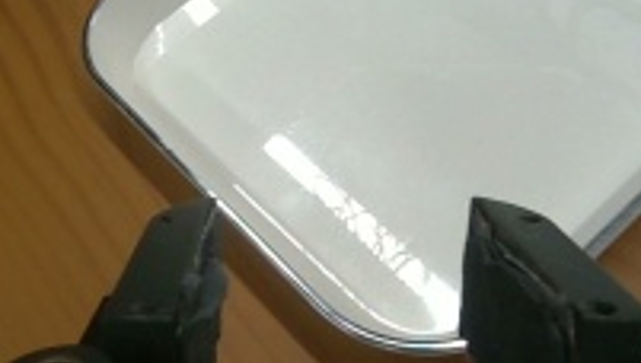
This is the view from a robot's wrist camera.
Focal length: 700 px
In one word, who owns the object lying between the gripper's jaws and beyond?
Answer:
Unknown
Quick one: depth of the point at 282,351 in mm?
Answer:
160
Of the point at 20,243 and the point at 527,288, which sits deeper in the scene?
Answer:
point at 20,243
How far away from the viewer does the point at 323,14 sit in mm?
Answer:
211
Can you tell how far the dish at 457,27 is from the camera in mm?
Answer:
200
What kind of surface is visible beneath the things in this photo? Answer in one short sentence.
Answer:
It is a brown surface with a wood grain.
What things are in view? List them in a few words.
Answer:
White tray with dark rim, black gripper jaws, wooden surface
